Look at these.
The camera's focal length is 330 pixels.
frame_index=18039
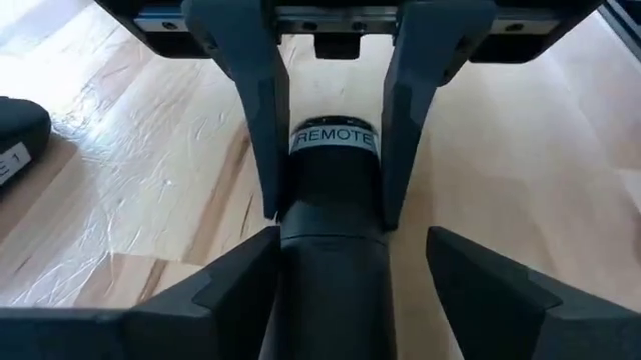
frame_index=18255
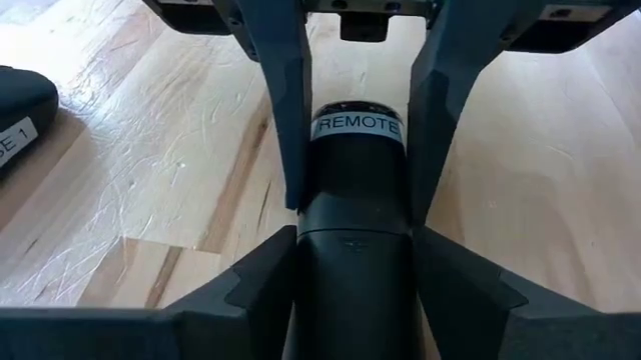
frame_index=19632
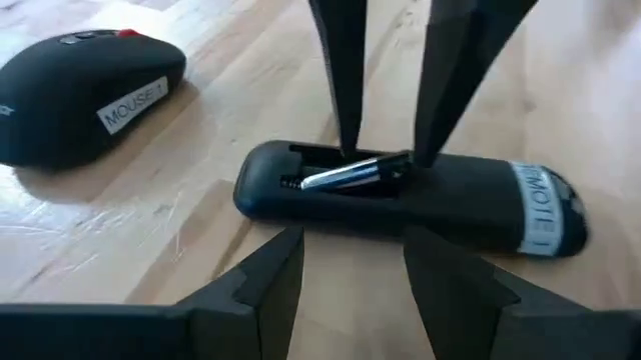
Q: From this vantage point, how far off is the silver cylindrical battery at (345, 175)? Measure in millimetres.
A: 126 millimeters.
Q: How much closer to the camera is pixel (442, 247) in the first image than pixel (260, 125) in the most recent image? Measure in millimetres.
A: 83 millimeters.
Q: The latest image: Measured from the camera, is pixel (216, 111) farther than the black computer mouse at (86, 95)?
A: Yes.
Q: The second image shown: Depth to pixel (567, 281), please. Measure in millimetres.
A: 114 millimeters.
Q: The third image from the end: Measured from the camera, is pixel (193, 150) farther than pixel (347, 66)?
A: No.
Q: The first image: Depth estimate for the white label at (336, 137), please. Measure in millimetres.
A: 131 millimeters.
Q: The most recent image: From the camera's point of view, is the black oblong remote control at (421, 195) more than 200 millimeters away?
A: No.
